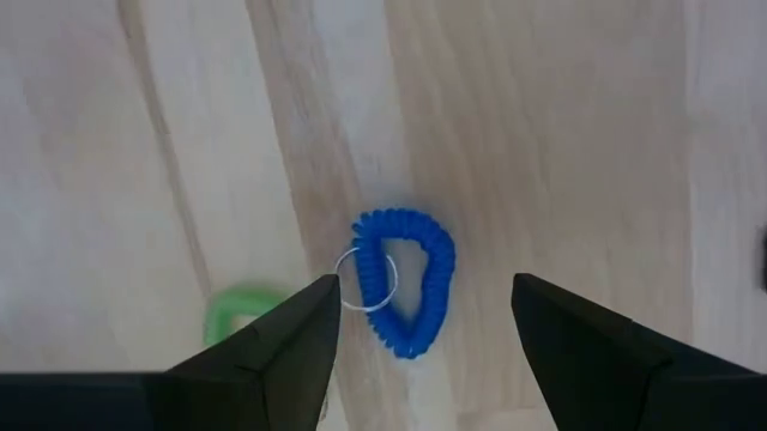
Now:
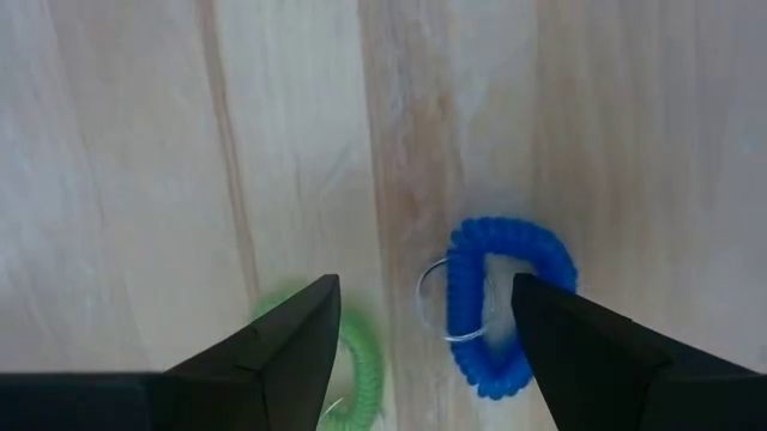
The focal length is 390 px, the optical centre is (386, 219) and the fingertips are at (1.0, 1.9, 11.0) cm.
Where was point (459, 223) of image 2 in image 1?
[358, 216]
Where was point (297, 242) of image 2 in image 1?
[237, 246]
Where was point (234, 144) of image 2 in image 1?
[178, 174]
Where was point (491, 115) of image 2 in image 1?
[373, 132]
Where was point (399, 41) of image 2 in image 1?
[293, 81]
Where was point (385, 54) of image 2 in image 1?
[284, 92]
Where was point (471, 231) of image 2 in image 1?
[369, 222]
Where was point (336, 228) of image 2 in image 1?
[265, 231]
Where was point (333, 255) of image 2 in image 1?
[267, 254]
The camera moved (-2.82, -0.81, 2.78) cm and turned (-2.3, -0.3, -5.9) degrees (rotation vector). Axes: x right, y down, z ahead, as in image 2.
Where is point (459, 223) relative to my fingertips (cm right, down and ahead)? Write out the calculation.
Same point in image 1: (358, 216)
Lens distortion: small
With the camera's turn undone = (358, 216) rotated by (2.3, 0.3, 5.9) degrees = (361, 198)
Shift in x = 361 - 459 = -98 px
Pixels from centre = 361 - 386 = -25 px
Depth = (focal length * move right - pixels from centre * move ahead) / shift = (390 * (-2.82) - (-25) * 2.78) / (-98) = (-1099.8 - (-69.5)) / (-98) = -1030.3 / (-98) = 10.5 cm
Right of the camera = (x - centre x) * depth / focal length = (459 - 386) * 10.5 / 390 = 2.0 cm
Down from the camera = (y - centre y) * depth / focal length = (223 - 219) * 10.5 / 390 = 0.1 cm
From the fingertips = (right, down, depth) - fingertips = (2.0, 0.1, 10.5) - (1.0, 1.9, 11.0) = (1.0, -1.8, -0.5) cm
Would the fingertips close on that exact spot? no
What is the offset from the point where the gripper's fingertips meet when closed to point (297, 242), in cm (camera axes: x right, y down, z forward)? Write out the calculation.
Same point in image 1: (237, 246)
Lens distortion: small
With the camera's turn undone = (237, 246) rotated by (2.3, 0.3, 5.9) degrees = (238, 215)
Shift in x = 238 - 297 = -59 px
Pixels from centre = 238 - 386 = -148 px
Depth = (focal length * move right - pixels from centre * move ahead) / shift = (390 * (-2.82) - (-148) * 2.78) / (-59) = (-1099.8 - (-411.44)) / (-59) = -688.36 / (-59) = 11.7 cm
Right of the camera = (x - centre x) * depth / focal length = (297 - 386) * 11.7 / 390 = -2.7 cm
Down from the camera = (y - centre y) * depth / focal length = (242 - 219) * 11.7 / 390 = 0.7 cm
From the fingertips = (right, down, depth) - fingertips = (-2.7, 0.7, 11.7) - (1.0, 1.9, 11.0) = (-3.7, -1.2, 0.7) cm
Would the fingertips close on that exact spot? maybe
